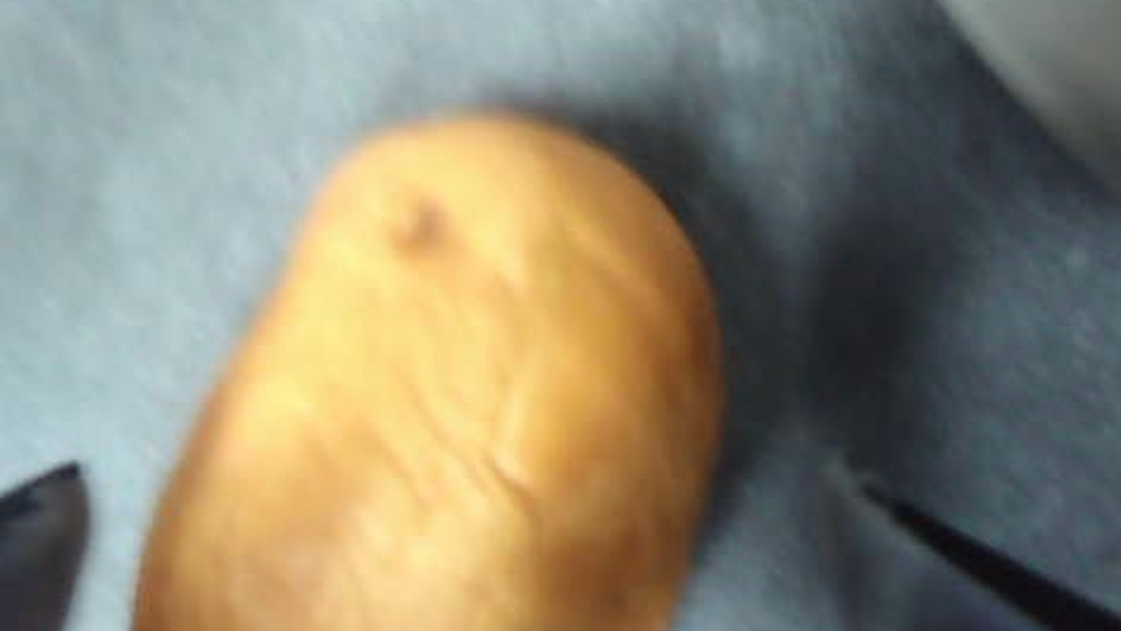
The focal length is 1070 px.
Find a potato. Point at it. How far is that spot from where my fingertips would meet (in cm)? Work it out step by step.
Where the fingertips would meet: pixel (475, 491), depth ≈ 13.4 cm
Potato: pixel (436, 479), depth ≈ 10.1 cm
Ahead = object depth - fingertip depth = 10.1 - 13.4 = -3.3 cm
Right of the fingertips ≈ -0.4 cm
Down from the fingertips ≈ -0.7 cm
Distance = √(ahead² + right² + down²) = √((-3.3)² + (-0.4)² + (-0.7)²) = 3.4 cm
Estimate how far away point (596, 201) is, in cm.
11.6
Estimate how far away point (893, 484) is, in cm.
14.3
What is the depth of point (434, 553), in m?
0.10
